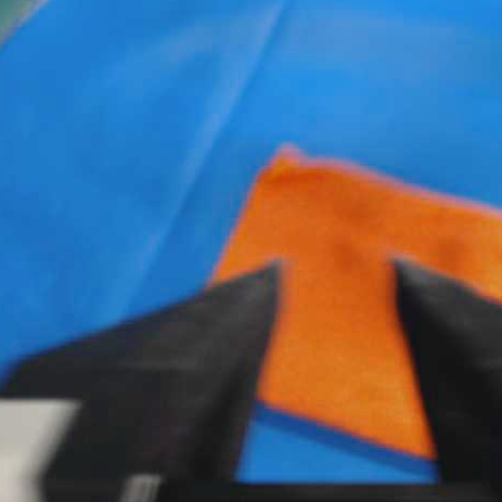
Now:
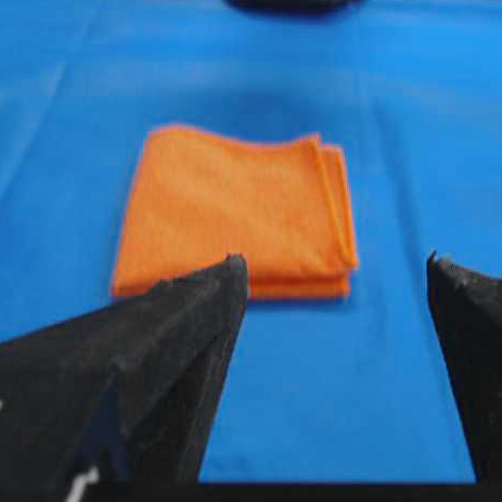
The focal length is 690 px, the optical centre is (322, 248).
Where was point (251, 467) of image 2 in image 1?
out of view
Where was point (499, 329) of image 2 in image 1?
on the gripper
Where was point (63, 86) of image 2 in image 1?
[280, 36]
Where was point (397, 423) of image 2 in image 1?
out of view
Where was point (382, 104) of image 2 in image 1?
out of view
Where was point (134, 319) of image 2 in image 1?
on the gripper
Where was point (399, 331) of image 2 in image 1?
out of view
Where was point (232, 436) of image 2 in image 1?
out of view
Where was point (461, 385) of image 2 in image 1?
on the gripper
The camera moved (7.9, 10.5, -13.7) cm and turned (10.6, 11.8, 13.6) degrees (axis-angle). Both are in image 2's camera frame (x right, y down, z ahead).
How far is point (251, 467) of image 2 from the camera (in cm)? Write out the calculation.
Same point in image 1: out of view, so can't triangulate
Depth by eye ≈ 34.0 cm
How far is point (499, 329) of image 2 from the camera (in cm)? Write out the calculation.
Same point in image 1: it moves with the camera, so can't triangulate
Depth by eye ≈ 11.2 cm
